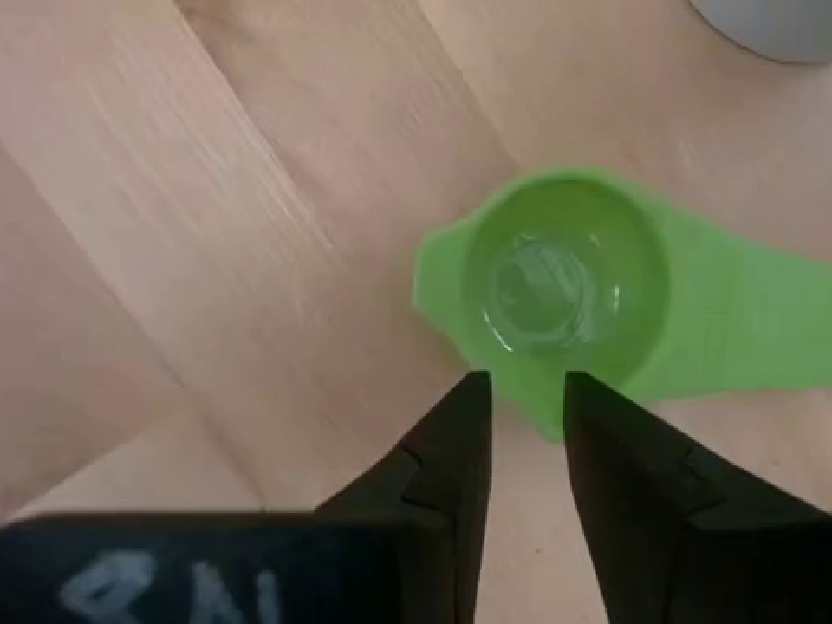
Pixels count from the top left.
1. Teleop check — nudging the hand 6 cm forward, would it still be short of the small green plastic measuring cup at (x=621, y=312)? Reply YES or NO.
NO
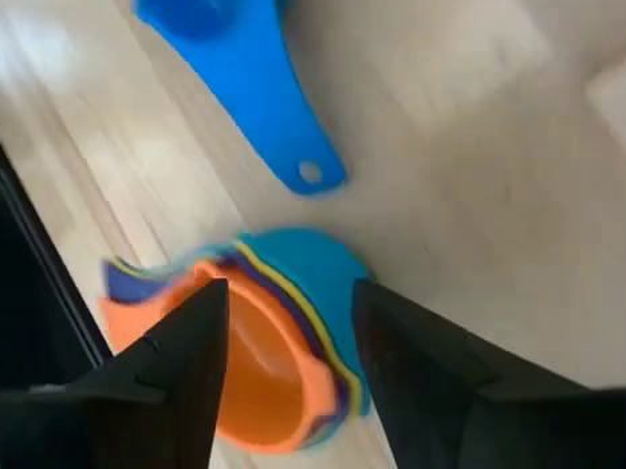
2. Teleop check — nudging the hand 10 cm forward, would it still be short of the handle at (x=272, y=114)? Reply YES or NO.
NO
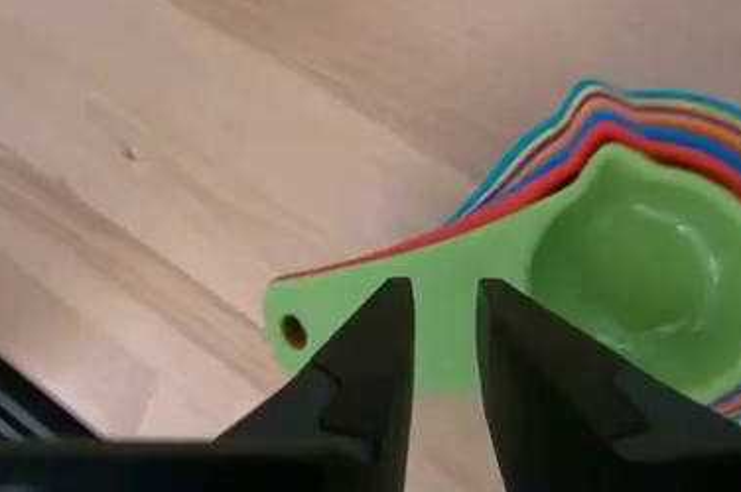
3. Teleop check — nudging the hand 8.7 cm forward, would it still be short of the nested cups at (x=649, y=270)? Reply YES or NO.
NO
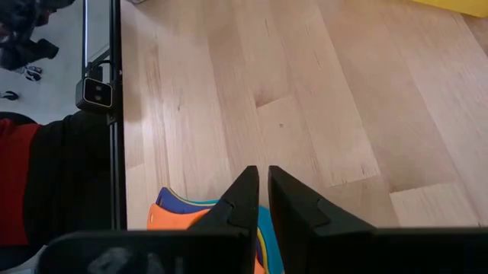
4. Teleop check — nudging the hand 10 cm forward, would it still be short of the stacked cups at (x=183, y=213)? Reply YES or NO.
NO
